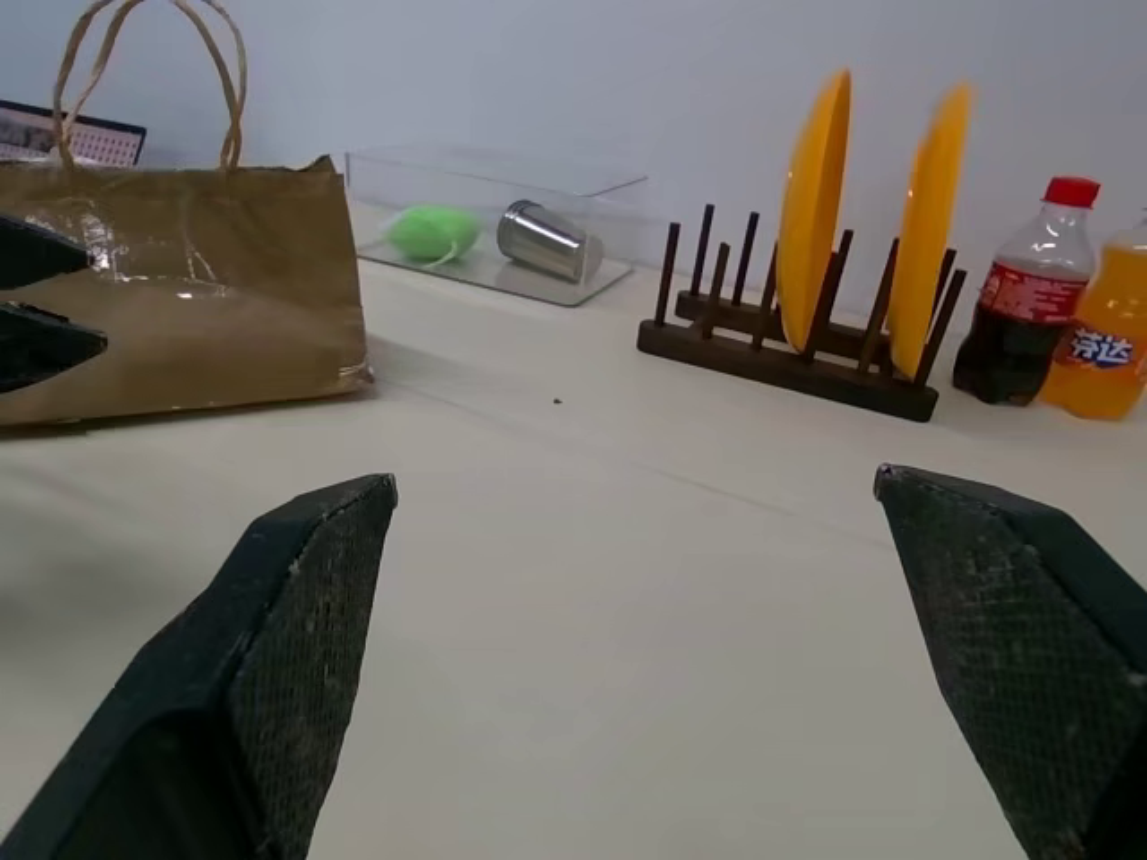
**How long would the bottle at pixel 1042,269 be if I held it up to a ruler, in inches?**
Approximately 6.2 in.

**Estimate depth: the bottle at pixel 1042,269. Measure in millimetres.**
Its depth is about 472 mm.

